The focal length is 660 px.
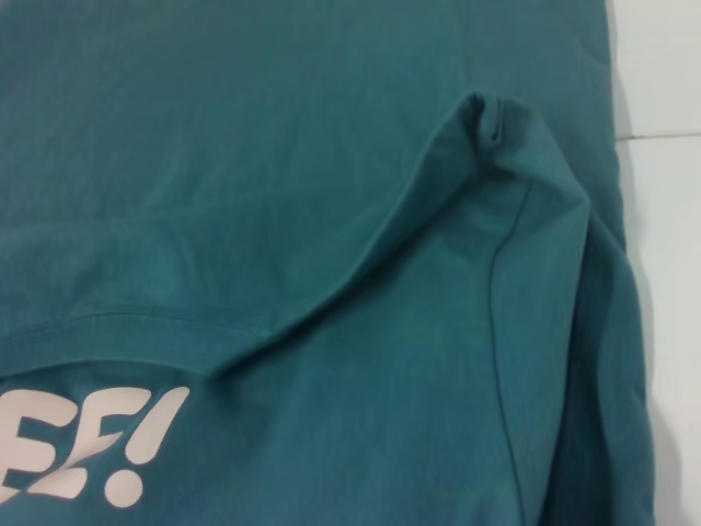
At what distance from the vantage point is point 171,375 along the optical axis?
10.94 inches

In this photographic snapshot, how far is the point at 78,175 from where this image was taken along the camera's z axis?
386 mm

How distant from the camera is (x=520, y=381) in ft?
0.760

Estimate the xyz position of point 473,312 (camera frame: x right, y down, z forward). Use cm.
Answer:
(4.5, 1.8, 25.7)

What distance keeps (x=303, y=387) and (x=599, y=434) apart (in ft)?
0.354

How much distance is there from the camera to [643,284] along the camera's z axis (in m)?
0.247

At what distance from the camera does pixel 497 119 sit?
0.910 ft

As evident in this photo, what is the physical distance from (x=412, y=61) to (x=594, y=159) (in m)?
0.122

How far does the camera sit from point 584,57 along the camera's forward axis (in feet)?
1.058

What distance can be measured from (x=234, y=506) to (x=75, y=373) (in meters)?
0.107

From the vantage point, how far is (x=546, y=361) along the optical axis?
0.232 metres

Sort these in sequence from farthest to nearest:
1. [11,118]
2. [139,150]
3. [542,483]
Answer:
[11,118] > [139,150] > [542,483]

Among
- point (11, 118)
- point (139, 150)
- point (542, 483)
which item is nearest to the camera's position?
point (542, 483)

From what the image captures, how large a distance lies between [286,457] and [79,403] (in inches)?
3.90

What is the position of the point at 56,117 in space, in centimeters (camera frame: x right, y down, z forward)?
(-19.3, -9.5, 42.9)

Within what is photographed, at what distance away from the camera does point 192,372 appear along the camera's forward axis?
0.276 m

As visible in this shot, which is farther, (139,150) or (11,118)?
(11,118)

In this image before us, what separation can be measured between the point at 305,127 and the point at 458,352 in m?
0.163

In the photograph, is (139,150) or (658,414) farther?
(139,150)

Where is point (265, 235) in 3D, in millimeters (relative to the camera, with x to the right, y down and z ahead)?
(-44, -15, 315)

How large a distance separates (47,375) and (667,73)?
0.309 m

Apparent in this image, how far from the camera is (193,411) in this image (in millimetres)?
262
